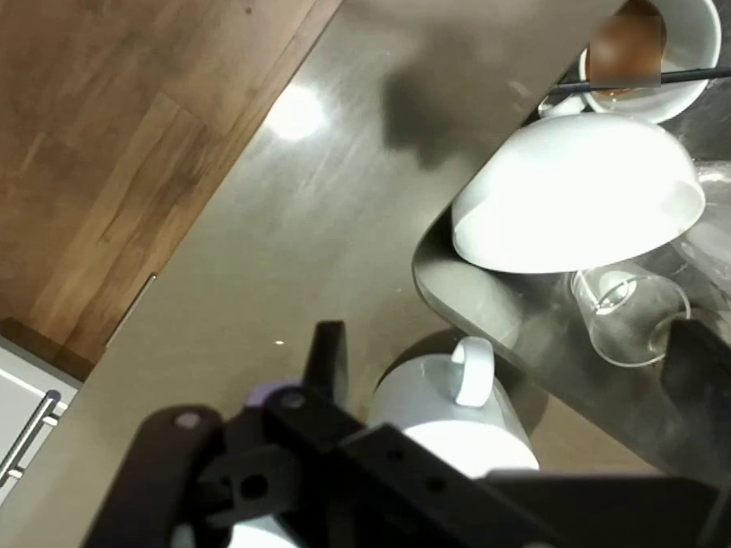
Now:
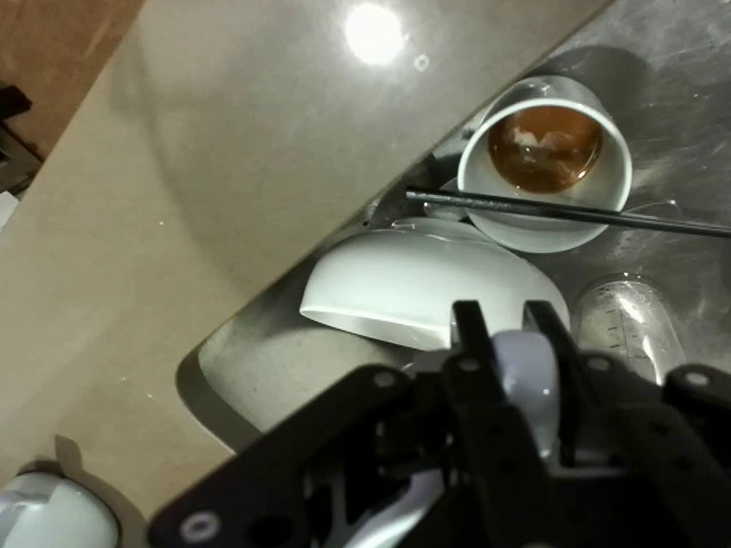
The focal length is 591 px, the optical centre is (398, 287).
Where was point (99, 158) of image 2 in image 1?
[371, 26]
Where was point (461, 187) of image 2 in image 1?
[584, 74]
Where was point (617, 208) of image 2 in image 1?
[712, 64]
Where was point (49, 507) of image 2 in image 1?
hidden
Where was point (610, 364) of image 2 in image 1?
on the gripper
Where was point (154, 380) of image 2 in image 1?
[390, 270]
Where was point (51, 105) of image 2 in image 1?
out of view
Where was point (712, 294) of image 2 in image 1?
out of view
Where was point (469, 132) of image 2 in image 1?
hidden
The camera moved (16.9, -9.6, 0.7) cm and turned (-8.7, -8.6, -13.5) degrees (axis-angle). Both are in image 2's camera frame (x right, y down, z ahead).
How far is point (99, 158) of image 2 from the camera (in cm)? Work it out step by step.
In image 1: (371, 26)
Lens distortion: small
Corrected for the turn = (371, 26) rotated by (8.7, 8.6, 13.5) degrees = (540, -82)
Disparity in x = 540 − 99 = 441 px
Pixels from centre = 540 − 398 = 142 px
Depth = (focal length × move right − pixels from centre × move ahead) ÷ disparity = (591 × 16.9 − 142 × 0.7) ÷ 441 = (9987.9 − 99.4) ÷ 441 = 9888.5 ÷ 441 = 22.4 cm
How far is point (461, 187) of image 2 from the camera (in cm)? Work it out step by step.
In image 1: (584, 74)
Lens distortion: small
Corrected for the turn = (584, 74) rotated by (8.7, 8.6, 13.5) degrees = (767, 16)
Disparity in x = 767 − 461 = 306 px
Pixels from centre = 767 − 398 = 369 px
Depth = (focal length × move right − pixels from centre × move ahead) ÷ disparity = (591 × 16.9 − 369 × 0.7) ÷ 306 = (9987.9 − 258.3) ÷ 306 = 9729.6 ÷ 306 = 31.8 cm
